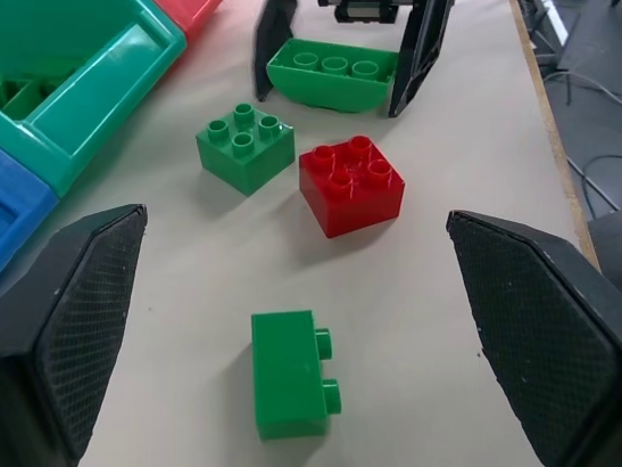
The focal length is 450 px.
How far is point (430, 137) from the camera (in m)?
0.218
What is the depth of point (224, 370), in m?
0.147
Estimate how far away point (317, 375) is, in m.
0.127
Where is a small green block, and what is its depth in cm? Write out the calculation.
Location: (290, 387)
Opposite edges: (290, 311), (299, 437)
Size in the image = √((299 - 290)² + (437 - 311)²) = 126 px
Physical size ≈ 3.5 cm
Distance = focal length × physical size / size in the image = 450 × 3.5 / 126 = 12.5 cm
